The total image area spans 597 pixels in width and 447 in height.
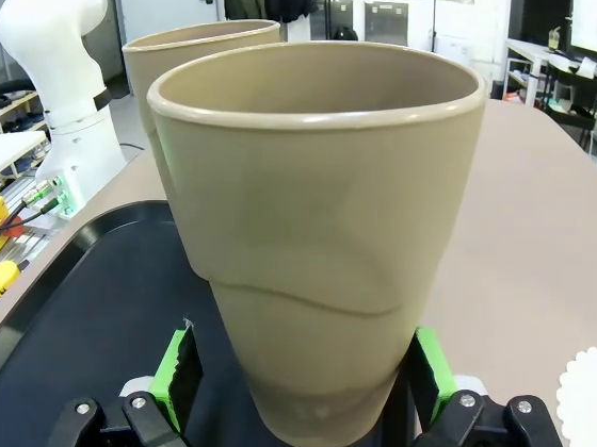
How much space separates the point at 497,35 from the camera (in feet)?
10.33

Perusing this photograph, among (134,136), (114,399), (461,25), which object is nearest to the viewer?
(114,399)

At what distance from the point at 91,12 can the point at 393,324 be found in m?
0.62

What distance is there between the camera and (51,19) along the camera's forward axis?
1.244ft

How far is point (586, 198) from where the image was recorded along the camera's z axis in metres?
0.33

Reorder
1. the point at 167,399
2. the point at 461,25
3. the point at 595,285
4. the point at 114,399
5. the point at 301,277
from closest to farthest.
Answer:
the point at 301,277, the point at 167,399, the point at 114,399, the point at 595,285, the point at 461,25

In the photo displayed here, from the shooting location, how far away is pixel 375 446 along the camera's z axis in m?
0.16

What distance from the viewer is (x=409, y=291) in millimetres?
87

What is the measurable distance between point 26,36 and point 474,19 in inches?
152.05

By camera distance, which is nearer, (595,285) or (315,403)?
(315,403)

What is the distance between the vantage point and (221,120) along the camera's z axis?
63 millimetres

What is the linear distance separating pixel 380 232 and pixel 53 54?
551 mm

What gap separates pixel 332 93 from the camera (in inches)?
4.78

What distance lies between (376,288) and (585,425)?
18.4 centimetres

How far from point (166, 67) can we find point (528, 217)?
0.31m

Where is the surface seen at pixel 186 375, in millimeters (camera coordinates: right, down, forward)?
(-37, 50, 117)

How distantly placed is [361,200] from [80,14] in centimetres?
58.5

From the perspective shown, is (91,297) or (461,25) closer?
(91,297)

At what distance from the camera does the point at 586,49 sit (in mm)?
1925

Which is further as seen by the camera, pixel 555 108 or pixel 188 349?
pixel 555 108

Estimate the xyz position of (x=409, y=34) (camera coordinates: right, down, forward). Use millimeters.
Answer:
(1089, -1850, 3352)

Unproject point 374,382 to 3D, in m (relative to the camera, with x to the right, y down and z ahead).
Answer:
(0.026, 0.053, 0.120)

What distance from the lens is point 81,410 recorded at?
0.282 ft
